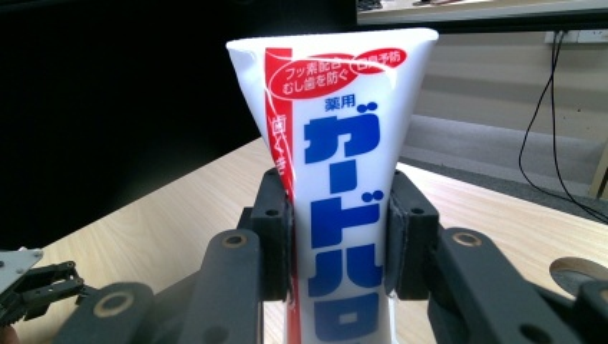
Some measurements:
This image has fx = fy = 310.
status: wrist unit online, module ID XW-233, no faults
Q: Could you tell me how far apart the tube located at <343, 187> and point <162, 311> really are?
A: 4.9 centimetres
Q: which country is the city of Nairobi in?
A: Kenya
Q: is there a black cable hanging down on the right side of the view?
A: Yes, there is.
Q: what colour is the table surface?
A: It's a light wood beige.
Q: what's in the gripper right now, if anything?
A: It's holding a tube with Japanese text printed on it, which looks like toothpaste.
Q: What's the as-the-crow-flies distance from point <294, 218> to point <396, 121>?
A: 3.6 centimetres
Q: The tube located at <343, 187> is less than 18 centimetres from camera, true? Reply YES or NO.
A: YES
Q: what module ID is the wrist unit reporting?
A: The wrist unit's module ID is XW-233.
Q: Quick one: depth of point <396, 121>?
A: 7.8 centimetres
